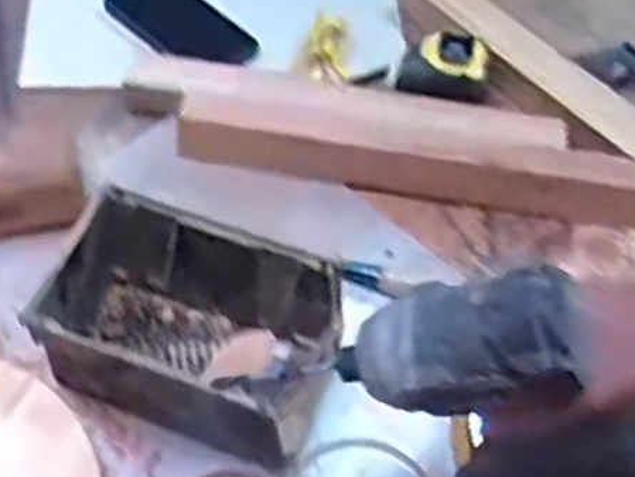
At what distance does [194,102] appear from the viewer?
0.786m

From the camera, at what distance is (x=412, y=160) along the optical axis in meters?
0.786

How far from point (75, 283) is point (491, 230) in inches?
14.10

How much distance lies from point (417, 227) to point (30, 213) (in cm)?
33.6

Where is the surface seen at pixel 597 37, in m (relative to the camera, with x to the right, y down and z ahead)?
(0.284, -0.205, 1.015)

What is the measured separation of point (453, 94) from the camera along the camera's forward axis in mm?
880

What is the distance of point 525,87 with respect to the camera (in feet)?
2.934

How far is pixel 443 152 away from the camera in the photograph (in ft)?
2.585

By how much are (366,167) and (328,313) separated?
17.9 centimetres

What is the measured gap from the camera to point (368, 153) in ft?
2.593

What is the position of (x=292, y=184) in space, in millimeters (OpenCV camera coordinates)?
(-26, -46, 815)

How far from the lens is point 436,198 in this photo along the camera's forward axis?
0.812 metres

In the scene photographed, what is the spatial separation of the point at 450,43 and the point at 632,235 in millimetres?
239

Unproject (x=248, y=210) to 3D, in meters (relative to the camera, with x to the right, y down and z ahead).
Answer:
(-0.066, -0.024, 0.820)

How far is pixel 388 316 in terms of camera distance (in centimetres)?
44.6

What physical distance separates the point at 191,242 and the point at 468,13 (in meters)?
0.451

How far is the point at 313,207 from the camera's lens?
81.3 centimetres
